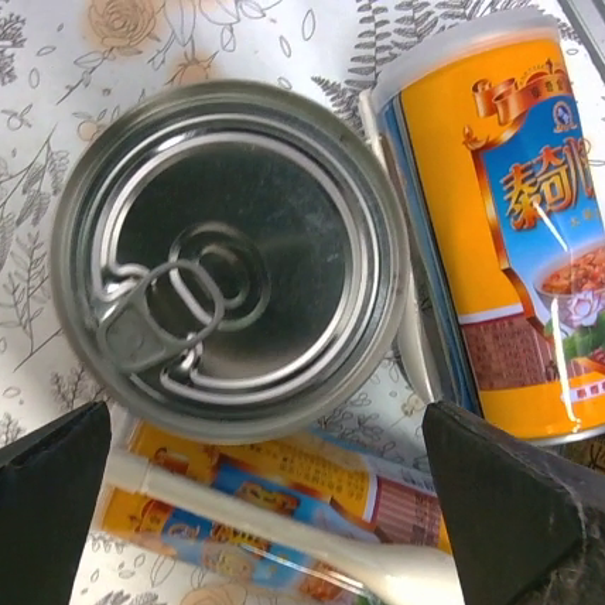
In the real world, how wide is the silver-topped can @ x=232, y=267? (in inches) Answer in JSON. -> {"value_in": 3.4}
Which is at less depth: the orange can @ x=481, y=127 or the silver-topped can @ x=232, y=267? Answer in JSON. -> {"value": "silver-topped can"}
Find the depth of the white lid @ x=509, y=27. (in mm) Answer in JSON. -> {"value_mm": 175}
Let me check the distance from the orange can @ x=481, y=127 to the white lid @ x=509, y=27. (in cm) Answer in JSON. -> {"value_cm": 3.2}
